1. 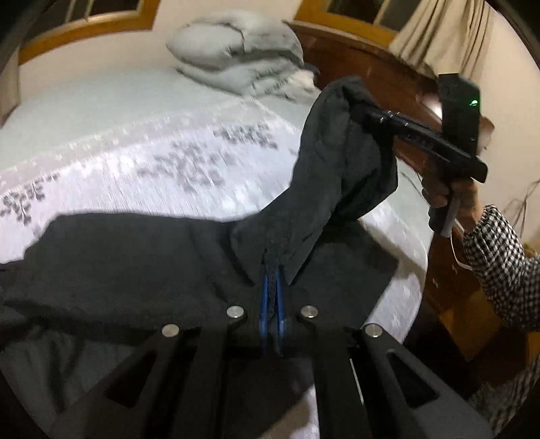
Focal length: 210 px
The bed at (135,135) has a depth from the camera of 41.2 cm.
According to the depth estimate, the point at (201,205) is 30.8 cm from the camera.
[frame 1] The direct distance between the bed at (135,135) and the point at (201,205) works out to 32.7 cm.
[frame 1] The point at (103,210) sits 23.8 cm from the camera.
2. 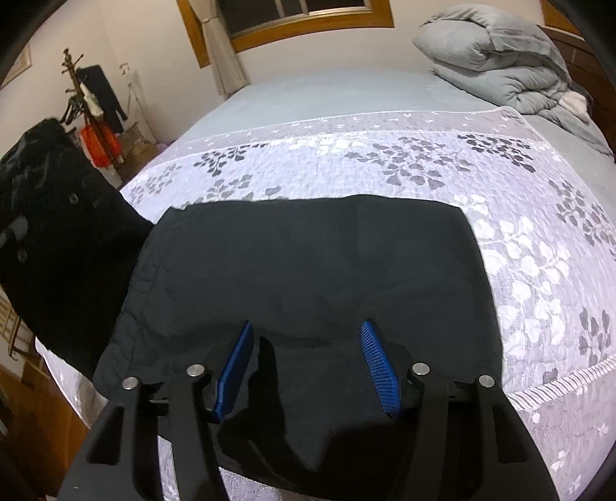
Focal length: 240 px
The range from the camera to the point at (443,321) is 12.7 cm.
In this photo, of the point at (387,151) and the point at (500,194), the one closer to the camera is the point at (500,194).
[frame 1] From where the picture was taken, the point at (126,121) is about 45.2 cm away.
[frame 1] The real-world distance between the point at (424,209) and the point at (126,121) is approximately 106.1 cm.
